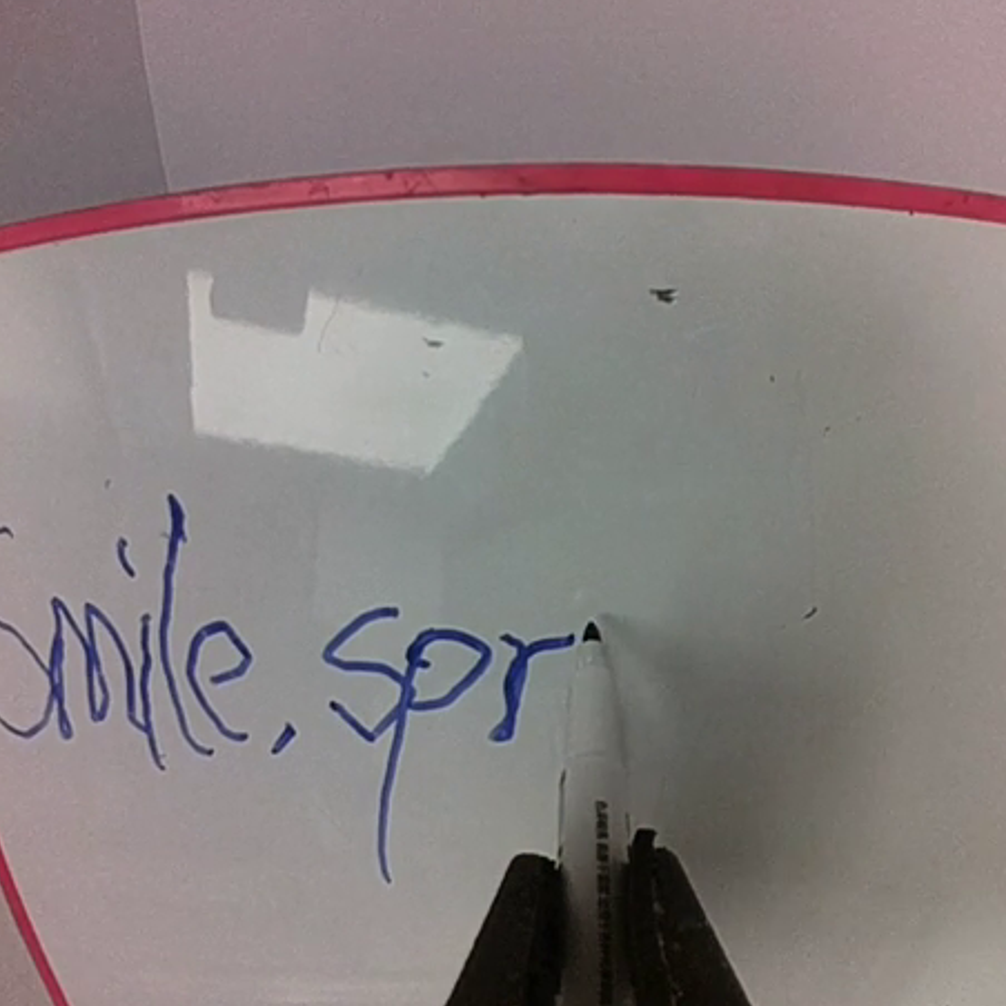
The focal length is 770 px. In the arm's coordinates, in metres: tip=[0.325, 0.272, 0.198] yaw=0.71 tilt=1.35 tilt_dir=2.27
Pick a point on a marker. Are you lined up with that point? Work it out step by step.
Marker: pixel (593, 1000)
Spot straight below the gripper: (605, 885)
Offset right in the picture ~ -0.002 m
Offset up in the picture ~ -0.019 m
Picture right, in the arm's axes = (cos(yaw), sin(yaw)) = (cos(0.71), sin(0.71)) = (0.758, 0.652)
Picture up, in the arm's axes = (-sin(yaw), cos(yaw)) = (-0.652, 0.758)
Move = offset right * picture right + offset up * picture up = -0.002 * (0.758, 0.652) + (-0.019) * (-0.652, 0.758) = (0.011, -0.016) m
Goal = tip + move = (0.325, 0.272) + (0.011, -0.016) = (0.336, 0.256) m
Length of the move = sqrt(0.011**2 + (-0.016)**2) = 0.019 m
Lined up (within 0.02 m)? 0.019 < 0.02, so yes
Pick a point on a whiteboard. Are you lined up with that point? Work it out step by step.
Whiteboard: pixel (889, 464)
Spot straight below the gripper: (605, 885)
Offset right in the picture ~ 0.057 m
Offset up in the picture ~ 0.075 m
Picture right, in the arm's axes = (cos(yaw), sin(yaw)) = (cos(0.71), sin(0.71)) = (0.758, 0.652)
Picture up, in the arm's axes = (-sin(yaw), cos(yaw)) = (-0.652, 0.758)
Move = offset right * picture right + offset up * picture up = 0.057 * (0.758, 0.652) + 0.075 * (-0.652, 0.758) = (-0.006, 0.094) m
Goal = tip + move = (0.325, 0.272) + (-0.006, 0.094) = (0.319, 0.366) m
Length of the move = sqrt((-0.006)**2 + 0.094**2) = 0.094 m
Lined up (within 0.02 m)? 0.094 >= 0.02, so no
